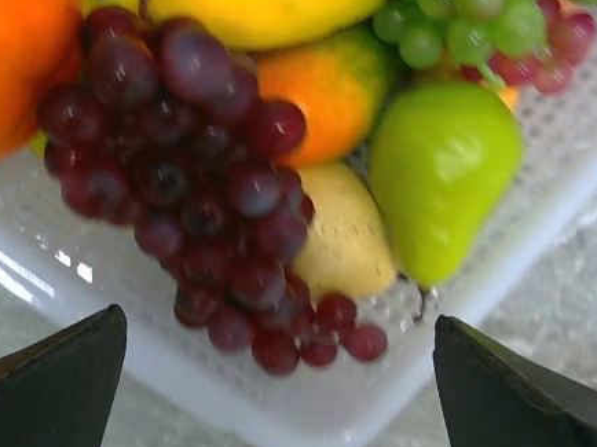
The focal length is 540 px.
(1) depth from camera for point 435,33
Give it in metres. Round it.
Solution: 0.23 m.
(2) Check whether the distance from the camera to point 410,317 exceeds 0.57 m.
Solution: No.
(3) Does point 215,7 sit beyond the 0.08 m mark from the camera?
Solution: Yes.
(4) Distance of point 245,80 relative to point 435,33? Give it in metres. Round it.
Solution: 0.10 m.
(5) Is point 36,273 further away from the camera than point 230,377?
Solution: No.
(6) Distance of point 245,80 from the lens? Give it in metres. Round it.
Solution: 0.17 m.
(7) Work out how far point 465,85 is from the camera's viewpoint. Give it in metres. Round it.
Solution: 0.24 m.
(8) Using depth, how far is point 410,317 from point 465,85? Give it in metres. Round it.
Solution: 0.11 m.
